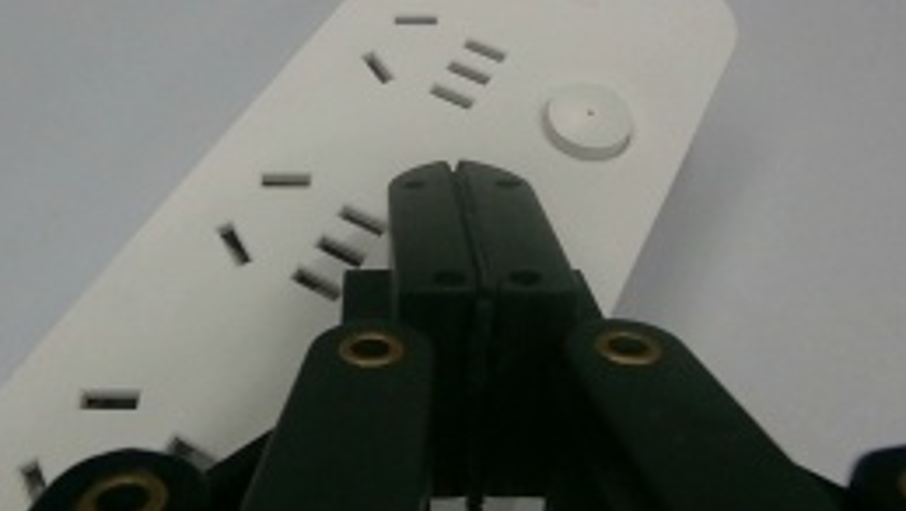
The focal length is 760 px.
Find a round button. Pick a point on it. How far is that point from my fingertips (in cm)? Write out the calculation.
Where the fingertips would meet: at (470, 283), depth ≈ 11.2 cm
Round button: at (589, 120), depth ≈ 12.7 cm
Ahead = object depth − fingertip depth = 12.7 − 11.2 = 1.5 cm
Right of the fingertips ≈ 2.1 cm
Down from the fingertips ≈ -2.7 cm
Total distance = √(ahead² + right² + down²) = √(1.5² + 2.1² + (-2.7)²) = 3.7 cm
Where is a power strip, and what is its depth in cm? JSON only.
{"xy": [522, 50], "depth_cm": 13.7}
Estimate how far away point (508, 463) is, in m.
0.086
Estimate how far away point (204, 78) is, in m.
0.175
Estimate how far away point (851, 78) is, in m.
0.178
